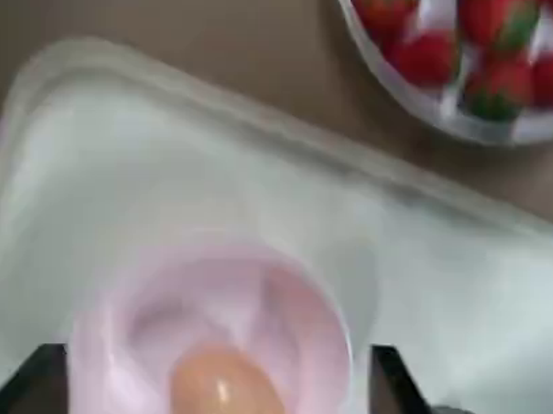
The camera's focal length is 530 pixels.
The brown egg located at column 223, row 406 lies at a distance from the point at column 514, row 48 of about 21.0 centimeters.
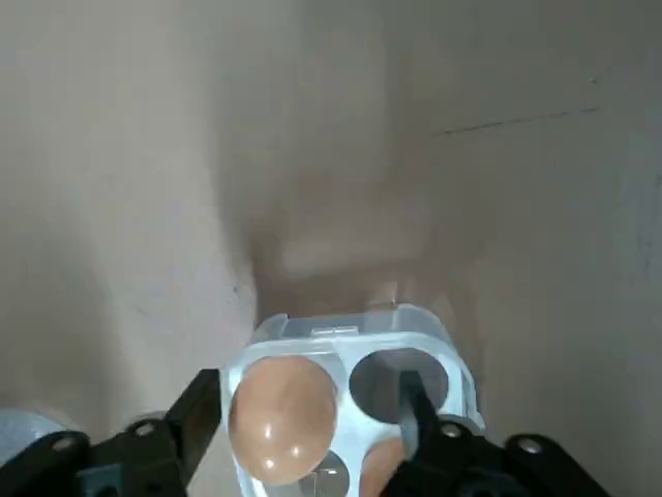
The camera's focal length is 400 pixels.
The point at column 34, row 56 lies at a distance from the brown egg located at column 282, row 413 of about 18.2 centimeters.
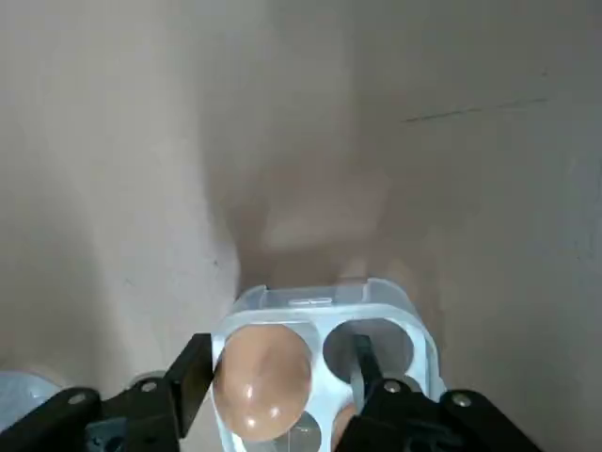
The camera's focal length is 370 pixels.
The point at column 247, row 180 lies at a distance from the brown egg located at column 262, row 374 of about 8.9 centimeters.
